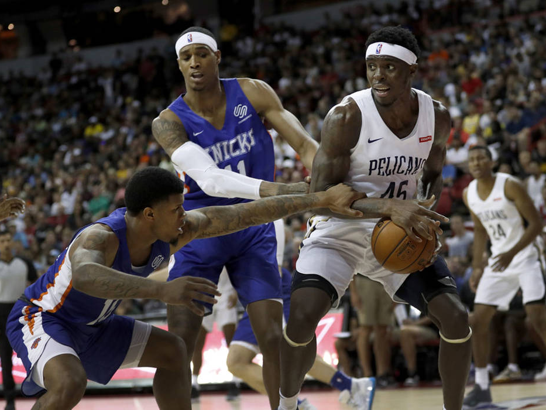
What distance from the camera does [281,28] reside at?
23.1m

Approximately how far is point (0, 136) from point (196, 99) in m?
20.5

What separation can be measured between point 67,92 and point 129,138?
5818 millimetres

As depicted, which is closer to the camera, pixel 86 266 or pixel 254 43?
pixel 86 266

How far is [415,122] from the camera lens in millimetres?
4515

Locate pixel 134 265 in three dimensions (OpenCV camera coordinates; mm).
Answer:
(-742, 322, 4057)

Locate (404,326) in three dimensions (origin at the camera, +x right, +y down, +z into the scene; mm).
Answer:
(1649, 1528, 9529)

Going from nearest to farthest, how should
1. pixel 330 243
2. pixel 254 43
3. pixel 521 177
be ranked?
pixel 330 243 → pixel 521 177 → pixel 254 43

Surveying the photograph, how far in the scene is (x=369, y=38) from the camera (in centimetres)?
447

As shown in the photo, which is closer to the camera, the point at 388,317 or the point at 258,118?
the point at 258,118

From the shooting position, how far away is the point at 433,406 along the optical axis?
6.84 meters

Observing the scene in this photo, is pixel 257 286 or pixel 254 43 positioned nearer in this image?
pixel 257 286

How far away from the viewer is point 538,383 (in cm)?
873

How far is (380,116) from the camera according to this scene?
175 inches

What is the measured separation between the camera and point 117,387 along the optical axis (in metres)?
10.1

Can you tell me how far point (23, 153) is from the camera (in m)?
22.6

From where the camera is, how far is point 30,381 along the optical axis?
158 inches

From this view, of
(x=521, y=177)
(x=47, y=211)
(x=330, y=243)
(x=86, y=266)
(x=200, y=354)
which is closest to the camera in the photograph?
(x=86, y=266)

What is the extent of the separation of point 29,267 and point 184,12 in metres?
20.1

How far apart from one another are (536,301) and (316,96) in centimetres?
1123

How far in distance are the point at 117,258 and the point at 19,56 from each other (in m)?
27.9

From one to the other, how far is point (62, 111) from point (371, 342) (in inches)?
674

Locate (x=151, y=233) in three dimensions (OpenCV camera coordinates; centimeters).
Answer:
(-63, 15, 392)
